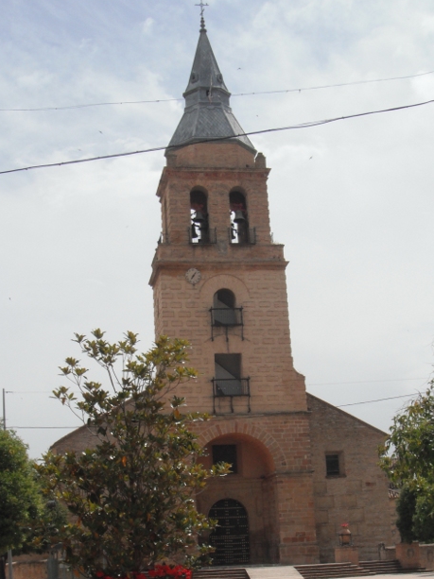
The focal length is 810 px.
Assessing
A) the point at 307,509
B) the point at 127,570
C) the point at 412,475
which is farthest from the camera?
the point at 307,509

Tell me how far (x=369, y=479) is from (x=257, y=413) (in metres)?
5.76

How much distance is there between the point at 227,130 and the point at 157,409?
2155 centimetres

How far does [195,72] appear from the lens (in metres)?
35.2

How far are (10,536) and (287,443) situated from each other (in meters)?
11.6

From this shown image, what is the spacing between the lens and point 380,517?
31733mm

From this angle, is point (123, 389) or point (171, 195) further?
point (171, 195)

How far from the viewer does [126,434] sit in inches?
546

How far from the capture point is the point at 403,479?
2061 centimetres

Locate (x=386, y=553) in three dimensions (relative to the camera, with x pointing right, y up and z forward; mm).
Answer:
(6287, -9799, 29933)

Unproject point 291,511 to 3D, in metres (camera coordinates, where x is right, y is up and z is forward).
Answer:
(2.70, -8.05, 29.18)

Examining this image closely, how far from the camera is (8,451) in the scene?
2258cm

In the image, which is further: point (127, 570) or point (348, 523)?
point (348, 523)

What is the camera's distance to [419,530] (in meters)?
33.7

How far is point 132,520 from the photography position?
42.4ft

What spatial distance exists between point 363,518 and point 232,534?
529cm

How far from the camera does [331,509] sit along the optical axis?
1239 inches

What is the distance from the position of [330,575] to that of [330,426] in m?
7.10

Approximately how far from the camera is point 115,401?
14.0 meters

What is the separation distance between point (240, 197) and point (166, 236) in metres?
3.57

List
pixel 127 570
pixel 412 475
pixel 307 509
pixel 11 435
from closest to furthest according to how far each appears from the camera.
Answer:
pixel 127 570, pixel 412 475, pixel 11 435, pixel 307 509

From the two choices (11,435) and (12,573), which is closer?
(11,435)

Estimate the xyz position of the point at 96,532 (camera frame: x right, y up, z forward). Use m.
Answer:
(-1.97, -3.98, 13.20)
